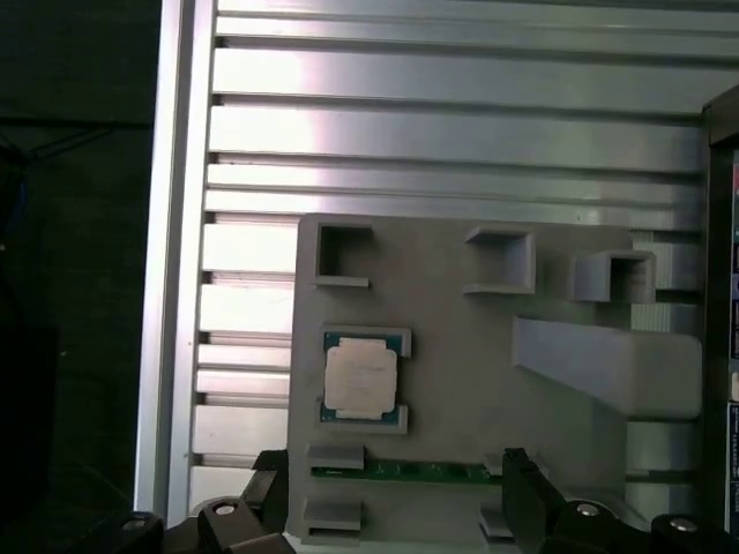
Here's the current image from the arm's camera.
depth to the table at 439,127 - 12.1 inches
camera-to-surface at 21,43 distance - 46.4 inches
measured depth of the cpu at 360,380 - 10.9 inches
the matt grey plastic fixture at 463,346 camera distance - 11.6 inches
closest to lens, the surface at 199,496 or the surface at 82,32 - the surface at 199,496
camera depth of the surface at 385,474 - 10.7 inches
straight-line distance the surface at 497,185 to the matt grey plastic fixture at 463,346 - 4.3 inches
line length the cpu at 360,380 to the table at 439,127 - 6.8 inches
